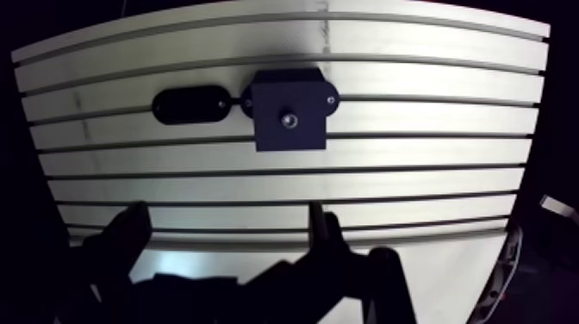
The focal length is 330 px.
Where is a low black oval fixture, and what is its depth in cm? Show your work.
Location: (196, 105)
Endpoints: (190, 87), (193, 123)
Size in pixels = √((193 − 190)² + (123 − 87)²) = 36 px
True size ≈ 4.4 cm
Depth = focal length × true size / size in pixels = 330 × 4.4 / 36 = 40.3 cm
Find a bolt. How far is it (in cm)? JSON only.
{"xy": [290, 120], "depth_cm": 33.2}
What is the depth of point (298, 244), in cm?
50.2
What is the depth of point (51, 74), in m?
0.38
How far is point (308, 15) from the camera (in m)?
0.35
